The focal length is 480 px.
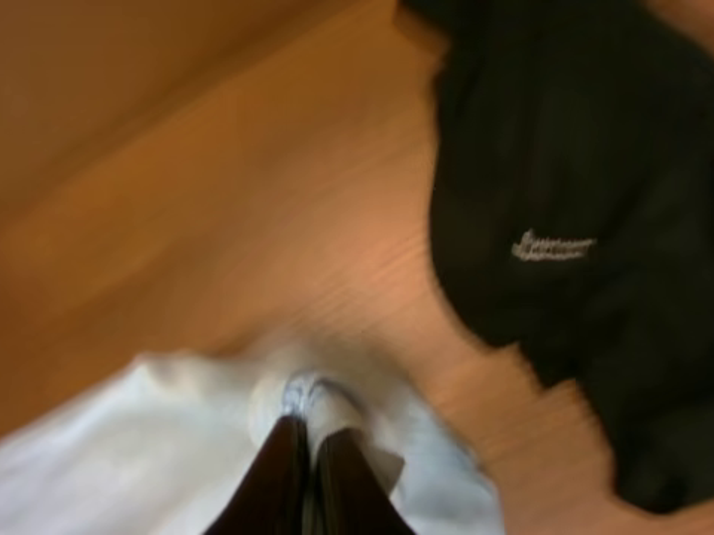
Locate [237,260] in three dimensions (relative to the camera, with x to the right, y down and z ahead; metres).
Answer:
(-0.120, -0.007, 0.472)

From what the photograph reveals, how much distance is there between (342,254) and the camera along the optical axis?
45.7cm

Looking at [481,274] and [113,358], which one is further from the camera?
[113,358]

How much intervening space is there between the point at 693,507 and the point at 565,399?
4.27 inches

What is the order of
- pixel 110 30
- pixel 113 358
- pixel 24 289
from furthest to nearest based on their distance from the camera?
pixel 24 289 > pixel 113 358 > pixel 110 30

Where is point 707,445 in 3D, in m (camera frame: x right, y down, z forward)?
(0.240, 0.123, 0.356)

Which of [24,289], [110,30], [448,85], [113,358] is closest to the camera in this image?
[110,30]

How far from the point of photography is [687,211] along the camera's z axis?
39.8 centimetres

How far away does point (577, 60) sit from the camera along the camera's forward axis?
0.43 meters

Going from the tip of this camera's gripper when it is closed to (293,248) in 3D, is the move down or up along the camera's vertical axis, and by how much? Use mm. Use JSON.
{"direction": "up", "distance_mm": 52}

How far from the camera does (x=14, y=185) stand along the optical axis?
1.580 ft

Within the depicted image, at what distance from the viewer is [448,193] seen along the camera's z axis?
433 millimetres

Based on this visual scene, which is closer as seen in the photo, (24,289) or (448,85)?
(448,85)

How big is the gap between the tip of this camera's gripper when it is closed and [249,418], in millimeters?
367

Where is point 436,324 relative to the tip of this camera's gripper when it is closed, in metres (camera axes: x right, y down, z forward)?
(0.078, 0.016, 0.338)

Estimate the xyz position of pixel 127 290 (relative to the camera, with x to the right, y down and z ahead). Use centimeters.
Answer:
(-24.1, 2.4, 48.5)

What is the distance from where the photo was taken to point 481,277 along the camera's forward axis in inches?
16.32

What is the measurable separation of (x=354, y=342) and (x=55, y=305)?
33.1cm

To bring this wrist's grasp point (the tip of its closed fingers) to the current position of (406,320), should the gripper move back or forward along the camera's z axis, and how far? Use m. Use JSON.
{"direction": "forward", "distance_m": 0.343}

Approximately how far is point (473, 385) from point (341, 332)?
122 mm

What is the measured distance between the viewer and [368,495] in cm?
6.3

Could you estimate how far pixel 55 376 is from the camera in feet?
1.57

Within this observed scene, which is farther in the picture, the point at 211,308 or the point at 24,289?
the point at 24,289

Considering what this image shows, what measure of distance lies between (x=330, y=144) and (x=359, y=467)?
436mm

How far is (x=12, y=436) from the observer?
475 millimetres

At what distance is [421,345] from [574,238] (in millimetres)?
152

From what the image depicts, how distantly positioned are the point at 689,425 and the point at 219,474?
1.226 feet
